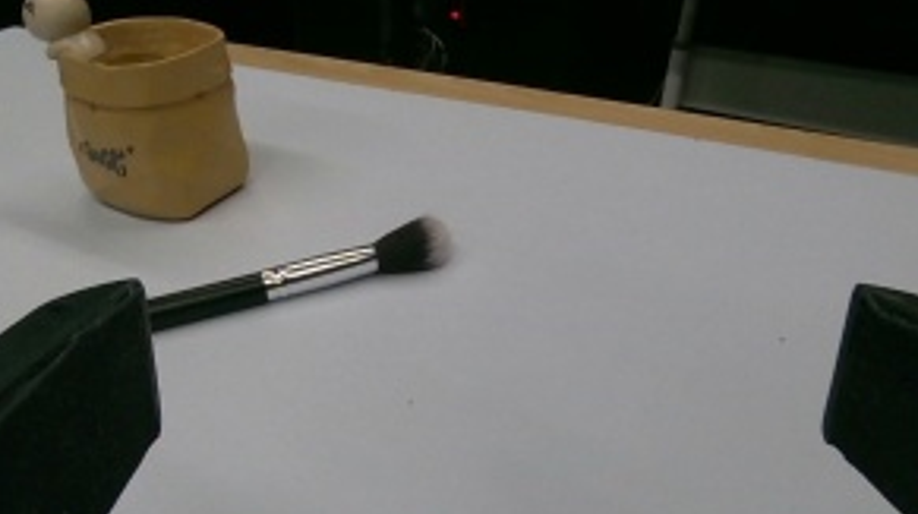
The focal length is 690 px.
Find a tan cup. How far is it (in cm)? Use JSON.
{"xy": [153, 115], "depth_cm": 29.8}
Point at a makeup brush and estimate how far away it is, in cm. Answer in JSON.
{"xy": [411, 250], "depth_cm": 27.9}
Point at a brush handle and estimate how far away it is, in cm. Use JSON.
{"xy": [235, 294], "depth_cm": 26.3}
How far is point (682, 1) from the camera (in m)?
1.510
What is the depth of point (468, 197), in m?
0.343
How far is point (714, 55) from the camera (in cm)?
154.5
